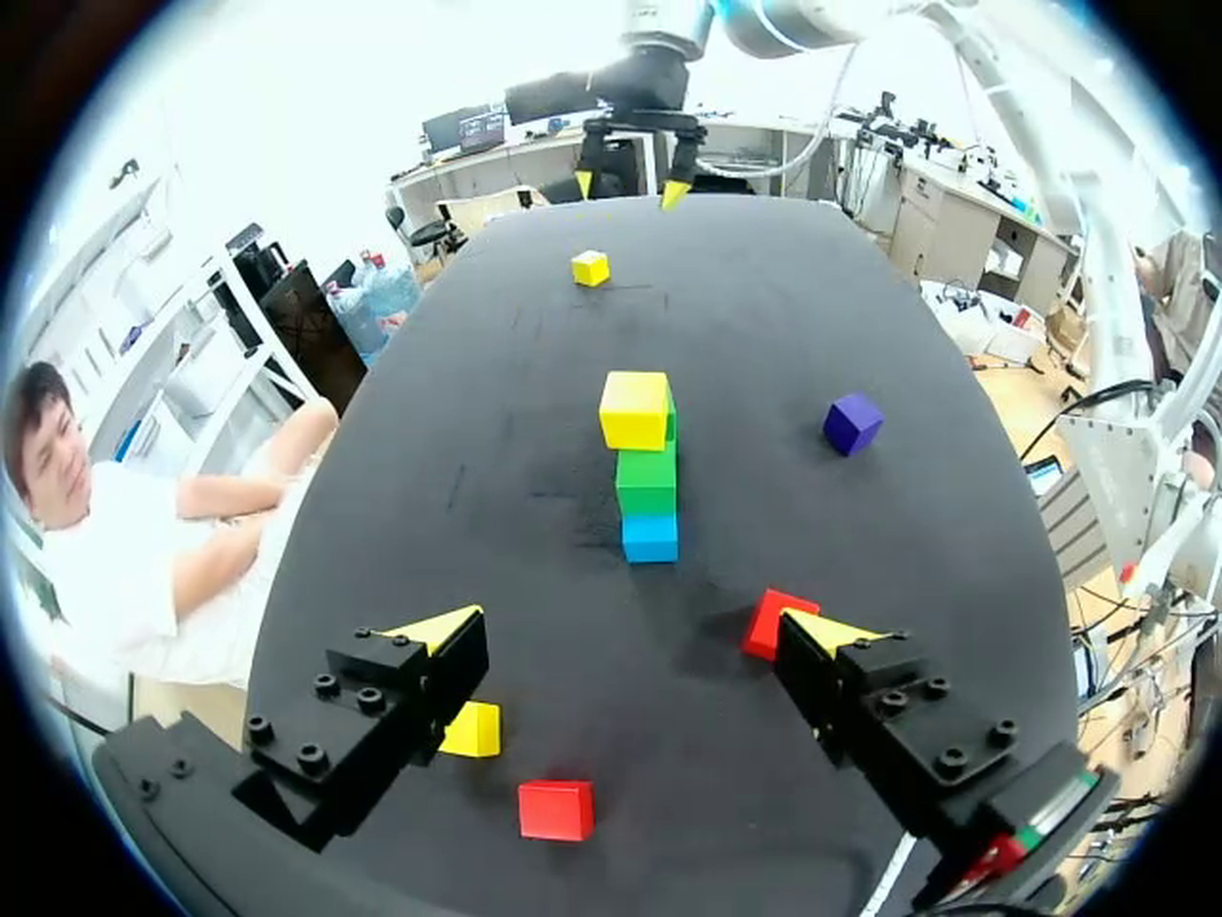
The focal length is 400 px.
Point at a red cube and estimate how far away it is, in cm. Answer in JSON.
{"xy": [554, 807], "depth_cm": 13.7}
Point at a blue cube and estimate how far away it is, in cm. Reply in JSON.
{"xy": [652, 535], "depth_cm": 21.7}
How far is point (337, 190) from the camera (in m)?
1.415
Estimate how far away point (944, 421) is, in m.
0.276
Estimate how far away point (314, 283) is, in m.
1.193
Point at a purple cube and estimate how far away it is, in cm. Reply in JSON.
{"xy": [854, 419], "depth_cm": 24.7}
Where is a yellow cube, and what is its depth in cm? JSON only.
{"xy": [634, 402], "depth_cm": 19.4}
